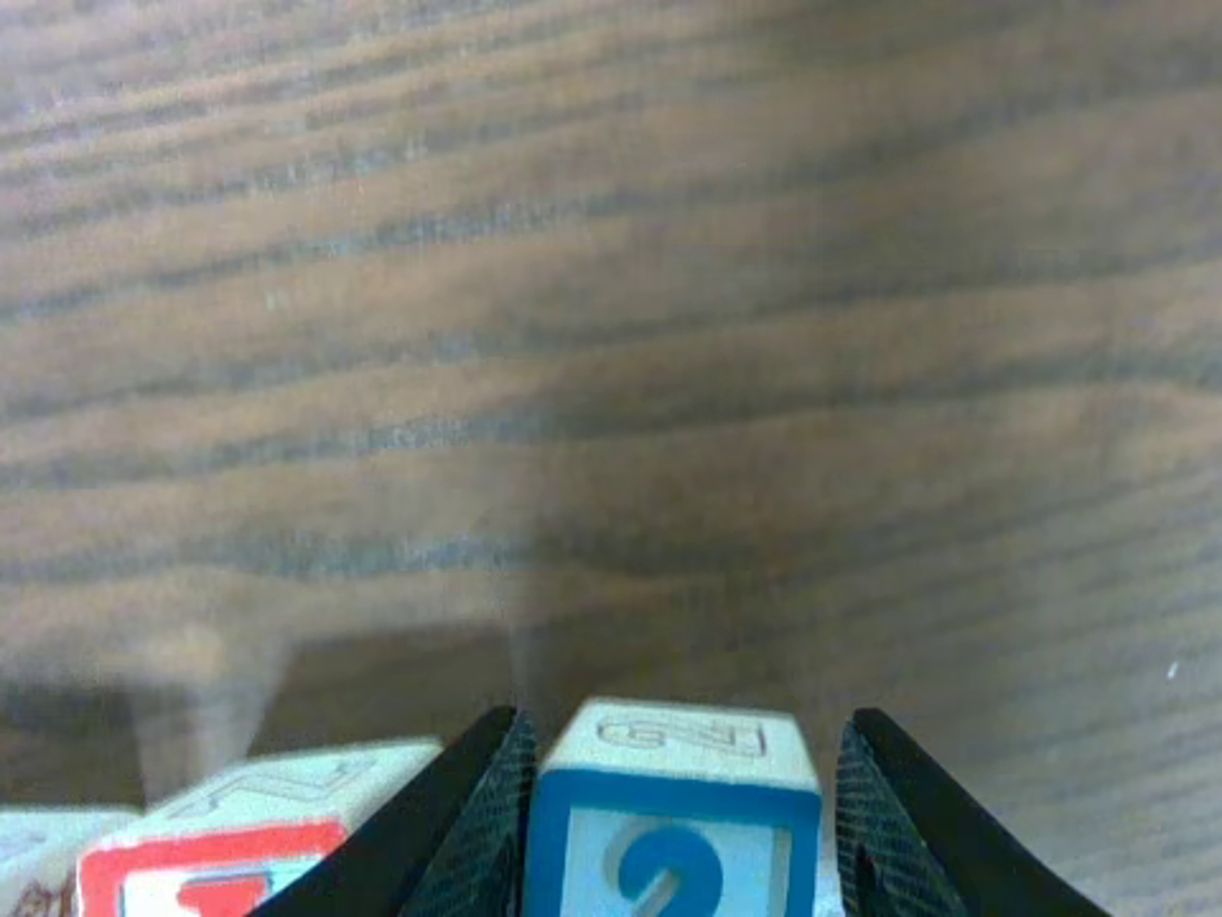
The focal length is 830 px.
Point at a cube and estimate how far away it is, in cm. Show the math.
Position in the image: (675, 806)
Edges: (533, 807), (821, 807)
Size in the image = 821 − 533 = 288 px
Actual size ≈ 2.8 cm
Depth = focal length × actual size / size in the image = 830 × 2.8 / 288 = 8.1 cm
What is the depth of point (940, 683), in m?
0.11
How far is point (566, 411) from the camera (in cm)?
11.7
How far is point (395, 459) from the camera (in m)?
0.12
